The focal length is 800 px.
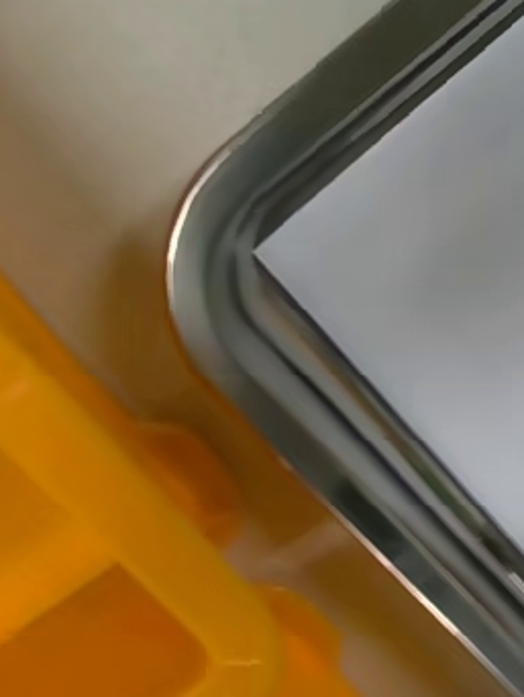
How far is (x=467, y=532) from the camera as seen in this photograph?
0.783 ft

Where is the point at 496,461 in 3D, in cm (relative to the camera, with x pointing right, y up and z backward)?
(7.1, -3.4, -23.7)

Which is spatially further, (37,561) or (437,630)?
(437,630)

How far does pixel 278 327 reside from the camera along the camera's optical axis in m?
0.21

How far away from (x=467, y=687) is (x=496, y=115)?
0.628 feet

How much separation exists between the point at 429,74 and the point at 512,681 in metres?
0.17

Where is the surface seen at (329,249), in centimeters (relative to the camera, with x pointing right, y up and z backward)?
(1.8, 2.6, -21.1)

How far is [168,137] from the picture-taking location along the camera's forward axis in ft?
0.66

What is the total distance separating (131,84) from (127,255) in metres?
0.04

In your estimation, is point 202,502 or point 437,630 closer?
point 202,502

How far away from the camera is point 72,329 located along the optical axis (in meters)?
0.22

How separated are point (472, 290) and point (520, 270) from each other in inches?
0.58

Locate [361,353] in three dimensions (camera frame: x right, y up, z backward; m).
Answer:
(0.028, -0.002, -0.222)

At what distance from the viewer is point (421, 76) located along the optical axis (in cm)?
19.4

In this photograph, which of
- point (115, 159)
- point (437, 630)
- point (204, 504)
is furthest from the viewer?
point (437, 630)

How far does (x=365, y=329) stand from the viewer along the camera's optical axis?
8.64 inches

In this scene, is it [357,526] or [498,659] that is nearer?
[357,526]

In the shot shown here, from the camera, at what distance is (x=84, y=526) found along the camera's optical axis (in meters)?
0.16

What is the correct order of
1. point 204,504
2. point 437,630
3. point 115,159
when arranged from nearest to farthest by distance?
point 115,159 < point 204,504 < point 437,630

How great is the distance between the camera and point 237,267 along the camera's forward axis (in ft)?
0.67

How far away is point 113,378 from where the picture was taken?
222mm

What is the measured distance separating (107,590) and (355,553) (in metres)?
0.08
